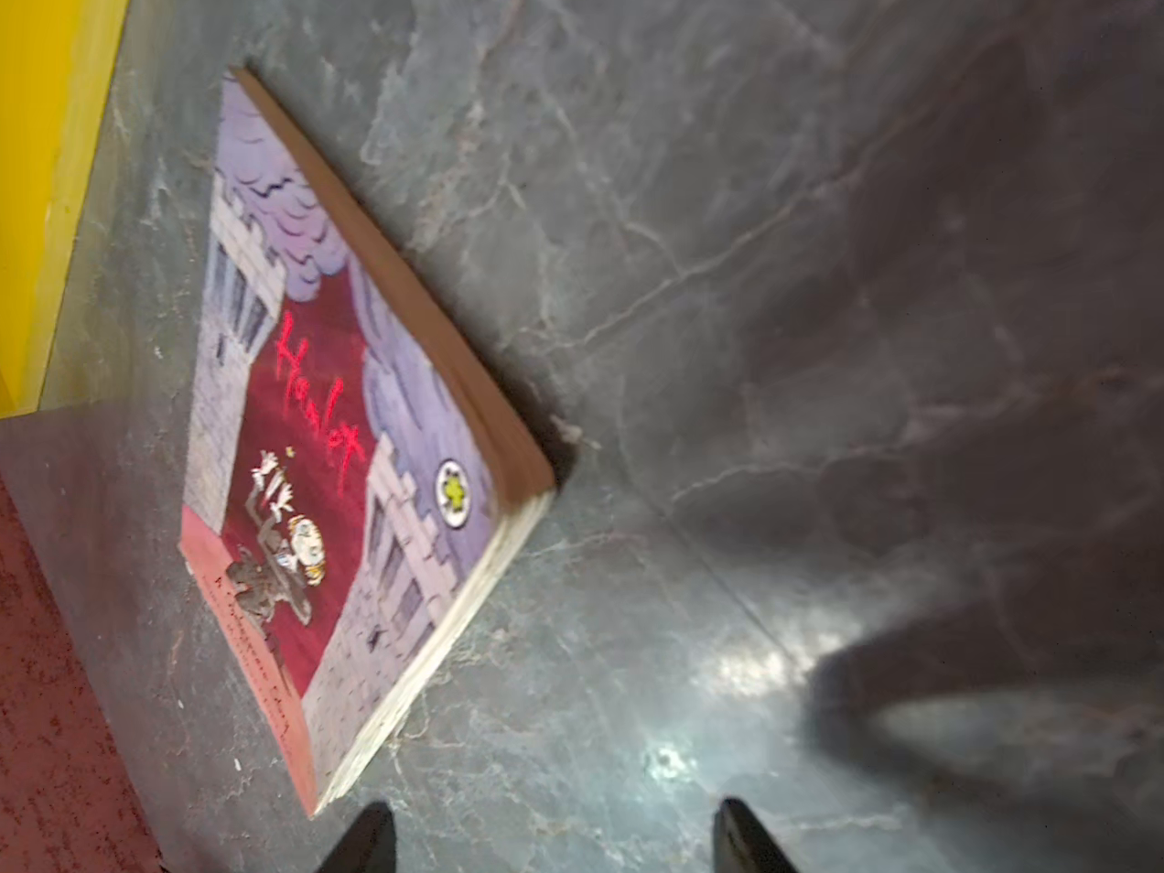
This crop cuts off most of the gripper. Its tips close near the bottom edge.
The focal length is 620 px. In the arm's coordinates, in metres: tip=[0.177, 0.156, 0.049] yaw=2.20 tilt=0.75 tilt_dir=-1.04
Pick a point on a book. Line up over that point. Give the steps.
Book: at (369, 480)
Where the gripper would land: (663, 716)
Gap right in the image ≈ -0.076 m
Gap up in the image ≈ 0.028 m
Image right, in the arm's axes = (cos(yaw), sin(yaw)) = (cos(2.20), sin(2.20)) = (-0.589, 0.808)
Image up, in the arm's axes = (-sin(yaw), cos(yaw)) = (-0.808, -0.589)
Move = gap right × image right + gap up × image up = -0.076 × (-0.589, 0.808) + 0.028 × (-0.808, -0.589) = (0.022, -0.078) m
New position = tip + move = (0.177, 0.156) + (0.022, -0.078) = (0.199, 0.078) m
Distance to move = √(0.022² + (-0.078)²) = 0.081 m
Already lined up (within 0.02 m)? 0.081 ≥ 0.02, so no
